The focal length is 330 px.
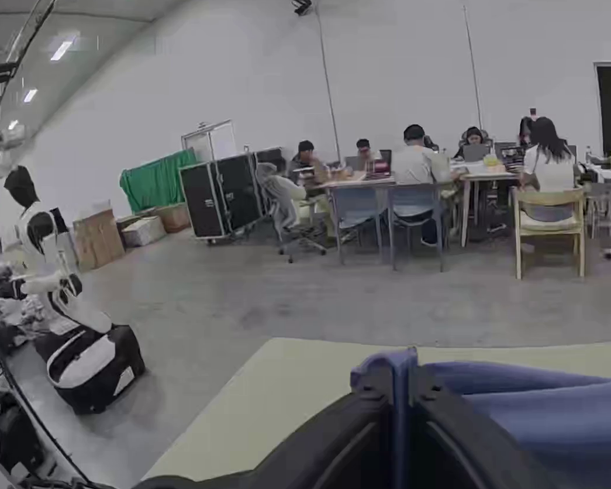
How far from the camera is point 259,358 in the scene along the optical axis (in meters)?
1.282

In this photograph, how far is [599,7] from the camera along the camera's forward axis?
2.818 metres

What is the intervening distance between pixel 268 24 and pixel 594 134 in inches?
248.17

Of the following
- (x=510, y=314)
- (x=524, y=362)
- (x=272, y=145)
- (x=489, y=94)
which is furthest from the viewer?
(x=272, y=145)

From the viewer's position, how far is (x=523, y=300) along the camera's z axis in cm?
191.4

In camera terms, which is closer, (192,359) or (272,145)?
(192,359)

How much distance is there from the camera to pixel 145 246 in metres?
6.553

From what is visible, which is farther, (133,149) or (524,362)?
(133,149)

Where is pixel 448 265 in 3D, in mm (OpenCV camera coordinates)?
(1255, 201, 2760)

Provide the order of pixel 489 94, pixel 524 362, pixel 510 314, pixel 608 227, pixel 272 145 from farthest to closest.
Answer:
pixel 272 145 > pixel 489 94 > pixel 608 227 > pixel 510 314 > pixel 524 362

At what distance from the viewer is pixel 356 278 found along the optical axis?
3.013 metres

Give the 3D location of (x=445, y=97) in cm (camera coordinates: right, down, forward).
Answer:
(214.7, -239.6, 465.8)

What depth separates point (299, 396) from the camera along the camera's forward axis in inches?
40.22

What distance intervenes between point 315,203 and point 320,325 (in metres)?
1.731

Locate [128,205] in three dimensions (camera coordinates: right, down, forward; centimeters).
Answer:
(-506.9, -101.5, 876.4)

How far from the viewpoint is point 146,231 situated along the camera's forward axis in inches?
264.86

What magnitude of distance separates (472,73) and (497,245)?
318.0 cm

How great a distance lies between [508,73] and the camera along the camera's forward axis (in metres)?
4.018

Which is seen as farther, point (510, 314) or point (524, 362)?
point (510, 314)

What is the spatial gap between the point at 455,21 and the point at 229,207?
4.673 metres

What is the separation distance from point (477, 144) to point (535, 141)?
1605 millimetres

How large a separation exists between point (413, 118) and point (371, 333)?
13.740 ft

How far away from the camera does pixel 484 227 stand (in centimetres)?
341.5
